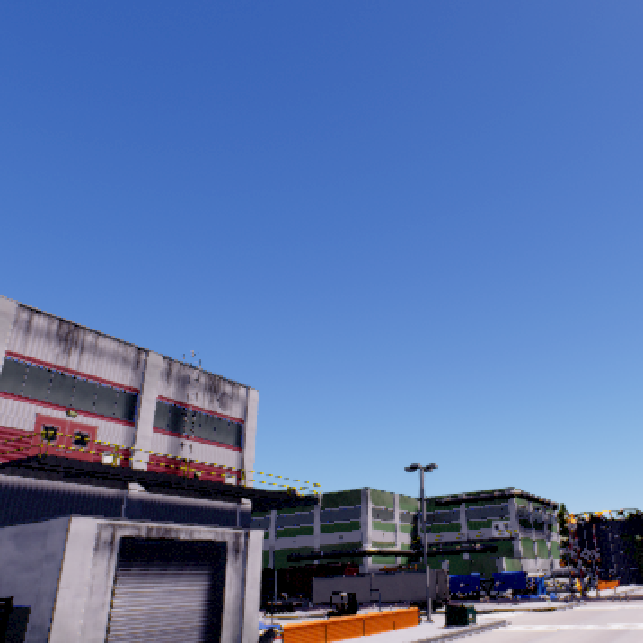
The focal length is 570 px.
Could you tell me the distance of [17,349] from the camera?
92.7 feet

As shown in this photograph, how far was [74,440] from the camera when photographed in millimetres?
29236

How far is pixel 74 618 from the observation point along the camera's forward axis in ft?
61.2

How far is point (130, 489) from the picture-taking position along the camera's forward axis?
101 feet

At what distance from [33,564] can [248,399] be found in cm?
2001

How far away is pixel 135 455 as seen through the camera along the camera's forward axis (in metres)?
31.4

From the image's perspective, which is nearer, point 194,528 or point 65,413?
point 194,528

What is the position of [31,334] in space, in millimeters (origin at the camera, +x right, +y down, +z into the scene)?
(-12902, 720, 28946)

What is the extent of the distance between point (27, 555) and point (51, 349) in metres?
11.6

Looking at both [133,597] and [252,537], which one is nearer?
[133,597]

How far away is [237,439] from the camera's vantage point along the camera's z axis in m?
38.1

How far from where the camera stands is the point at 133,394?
107ft

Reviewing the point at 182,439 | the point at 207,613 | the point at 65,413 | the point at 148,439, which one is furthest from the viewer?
the point at 182,439

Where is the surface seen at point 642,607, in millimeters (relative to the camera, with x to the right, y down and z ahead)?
(25215, 22602, 41128)

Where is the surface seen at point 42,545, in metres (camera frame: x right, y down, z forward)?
(-8.67, 7.24, 20.01)

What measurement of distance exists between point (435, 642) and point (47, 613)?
17.1 meters

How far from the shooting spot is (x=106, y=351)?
31879mm

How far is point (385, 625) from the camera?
104 feet

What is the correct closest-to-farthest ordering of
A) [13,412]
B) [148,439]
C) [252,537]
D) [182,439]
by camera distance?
[252,537] < [13,412] < [148,439] < [182,439]

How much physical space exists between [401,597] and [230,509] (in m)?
28.9

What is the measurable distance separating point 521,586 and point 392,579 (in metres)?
17.5

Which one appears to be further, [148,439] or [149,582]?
[148,439]

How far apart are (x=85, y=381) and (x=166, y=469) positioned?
6.45 m
